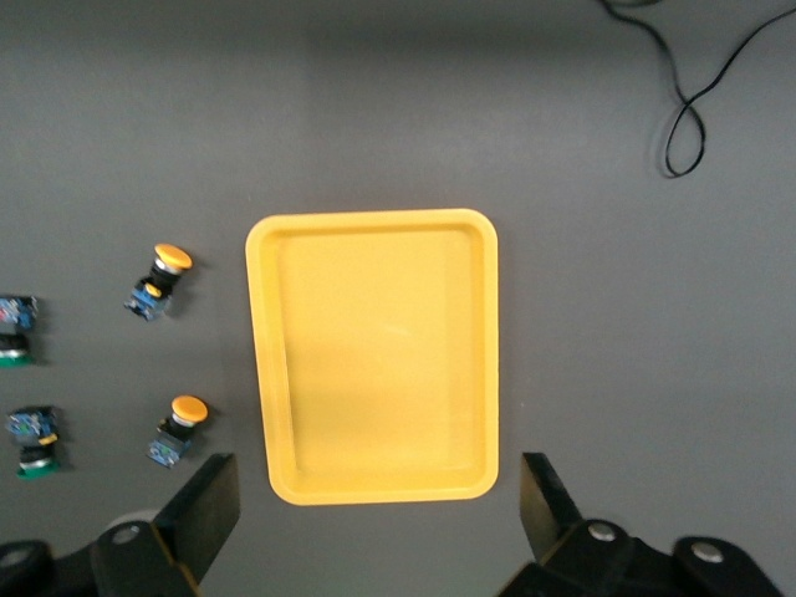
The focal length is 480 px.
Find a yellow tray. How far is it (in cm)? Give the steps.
Position in the image: (374, 304)
Endpoints: (370, 213), (381, 501)
Span in the image = sqrt((381 - 370)^2 + (501 - 213)^2) = 288 px
Real span: about 32.9 cm
Distance from the camera = focal length * real span / span in the image = 480 * 32.9 / 288 = 54.8 cm
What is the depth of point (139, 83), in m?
0.503
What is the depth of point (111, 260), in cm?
53.8
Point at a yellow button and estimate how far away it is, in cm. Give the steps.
Position in the image: (172, 255)
Endpoints: (154, 247), (190, 265)
Span in the image = sqrt((190 - 154)^2 + (265 - 247)^2) = 40 px
Real span: about 4.1 cm
Distance from the camera = focal length * real span / span in the image = 480 * 4.1 / 40 = 49.2 cm
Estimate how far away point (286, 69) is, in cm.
50.0
